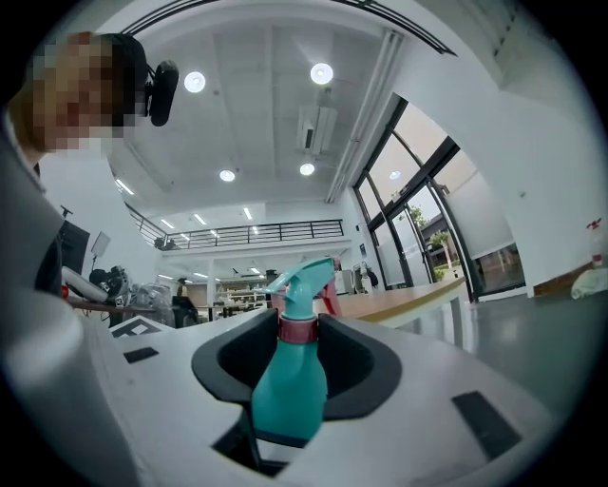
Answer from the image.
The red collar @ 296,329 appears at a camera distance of 0.3 ft.
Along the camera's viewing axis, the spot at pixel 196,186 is 13.3 ft out.
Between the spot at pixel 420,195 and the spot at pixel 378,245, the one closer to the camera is the spot at pixel 420,195.
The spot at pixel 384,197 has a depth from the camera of 11.6 ft.
